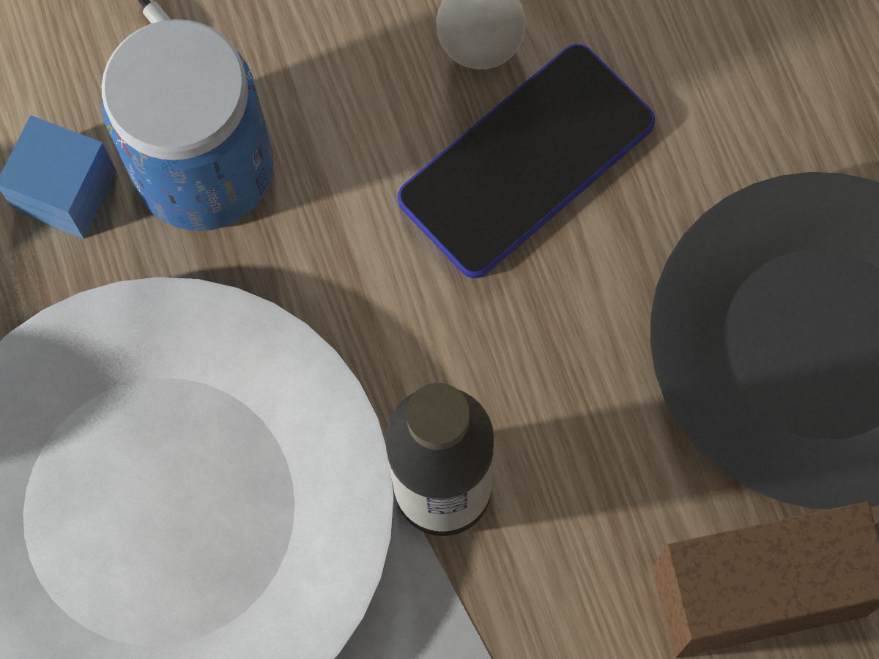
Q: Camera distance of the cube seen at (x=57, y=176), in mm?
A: 1070 millimetres.
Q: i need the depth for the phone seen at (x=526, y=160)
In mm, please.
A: 1108 millimetres.
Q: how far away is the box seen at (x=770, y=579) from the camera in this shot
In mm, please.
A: 968 millimetres.
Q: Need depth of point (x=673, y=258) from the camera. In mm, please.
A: 1080 millimetres.
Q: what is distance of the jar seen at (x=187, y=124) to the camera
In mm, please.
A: 995 millimetres.
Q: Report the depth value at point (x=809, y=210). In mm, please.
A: 1093 millimetres.
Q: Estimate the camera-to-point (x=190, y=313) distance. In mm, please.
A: 1078 millimetres.
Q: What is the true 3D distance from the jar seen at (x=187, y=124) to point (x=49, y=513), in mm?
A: 236 millimetres.
